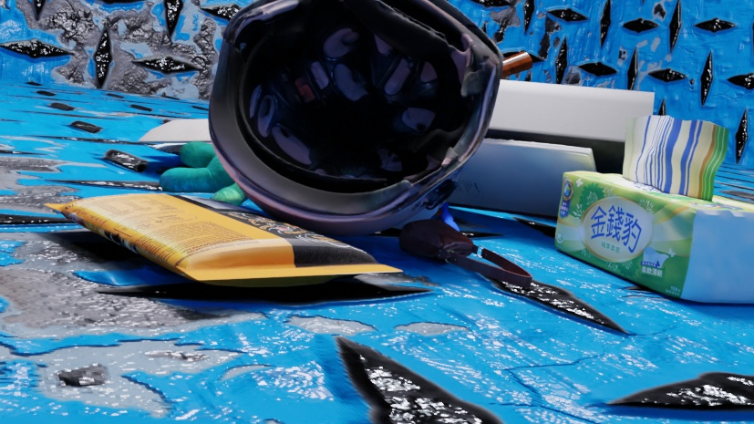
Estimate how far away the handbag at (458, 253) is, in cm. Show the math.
Edge pixels: (399, 236), (531, 276)
Real size ≈ 11.1 cm
Apparent size = √((531 − 399)² + (276 − 236)²) = 138 px
Focal length ≈ 840 px
Depth = focal length × real size / apparent size = 840 × 11.1 / 138 = 67.6 cm
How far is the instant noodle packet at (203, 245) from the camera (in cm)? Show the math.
Edge pixels: (85, 198), (390, 272)
Real size ≈ 22.3 cm
Apparent size = √((390 − 85)² + (272 − 198)²) = 314 px
Depth = focal length × real size / apparent size = 840 × 22.3 / 314 = 59.7 cm
